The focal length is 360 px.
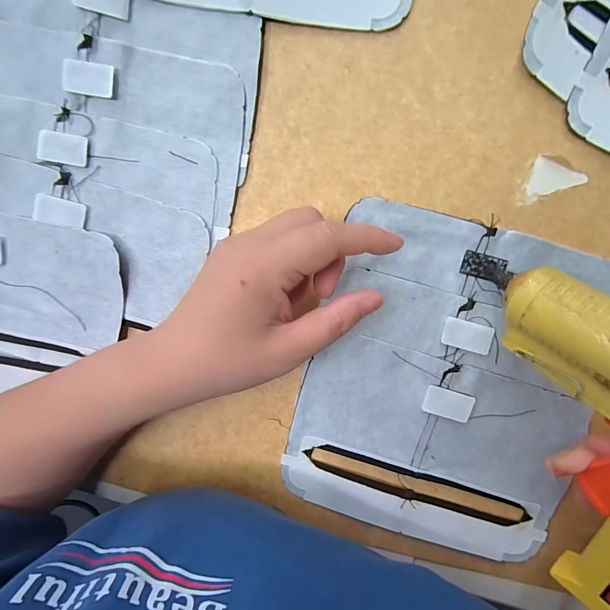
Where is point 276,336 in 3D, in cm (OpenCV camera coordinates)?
(-1.4, 1.6, 17.7)

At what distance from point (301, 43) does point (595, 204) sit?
0.219 meters

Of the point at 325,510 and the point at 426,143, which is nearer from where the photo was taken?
the point at 426,143

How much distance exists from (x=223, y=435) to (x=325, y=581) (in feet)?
0.380

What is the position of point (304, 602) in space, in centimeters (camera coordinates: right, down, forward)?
(0.0, 15.2, 17.9)

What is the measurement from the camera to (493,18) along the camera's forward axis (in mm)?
236

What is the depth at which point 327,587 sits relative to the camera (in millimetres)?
190

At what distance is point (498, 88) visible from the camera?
0.238 meters

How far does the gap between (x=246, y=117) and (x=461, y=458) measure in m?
0.274

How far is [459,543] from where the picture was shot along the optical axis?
25.6cm

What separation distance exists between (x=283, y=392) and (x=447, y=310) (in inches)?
5.06

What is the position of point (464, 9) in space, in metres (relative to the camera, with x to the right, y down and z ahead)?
(0.100, -0.185, 0.236)

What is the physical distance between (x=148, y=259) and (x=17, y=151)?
106mm

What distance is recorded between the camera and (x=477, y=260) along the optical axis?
24.5cm

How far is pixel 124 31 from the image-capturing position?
23.8 centimetres

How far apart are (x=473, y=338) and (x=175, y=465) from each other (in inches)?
9.19

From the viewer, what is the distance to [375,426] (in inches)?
10.07

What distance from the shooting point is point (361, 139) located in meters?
0.245

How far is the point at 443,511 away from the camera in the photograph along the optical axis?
26.2 centimetres
